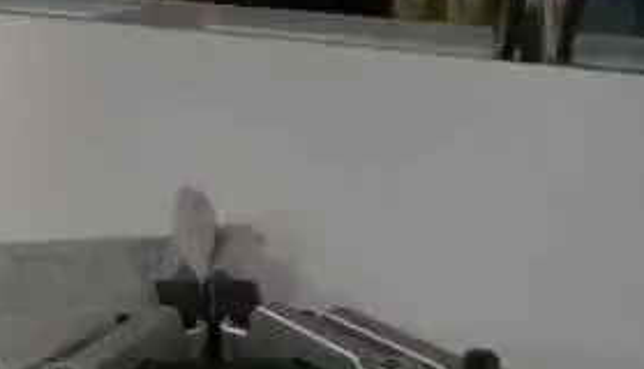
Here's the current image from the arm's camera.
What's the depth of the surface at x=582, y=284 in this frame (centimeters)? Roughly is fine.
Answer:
23
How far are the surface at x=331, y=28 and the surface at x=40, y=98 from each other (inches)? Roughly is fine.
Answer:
33
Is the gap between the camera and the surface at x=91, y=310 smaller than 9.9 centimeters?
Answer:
No.
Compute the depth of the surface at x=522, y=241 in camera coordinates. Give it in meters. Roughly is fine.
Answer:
0.24
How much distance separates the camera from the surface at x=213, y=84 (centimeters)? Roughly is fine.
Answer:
30
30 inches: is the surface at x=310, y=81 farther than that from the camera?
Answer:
No.
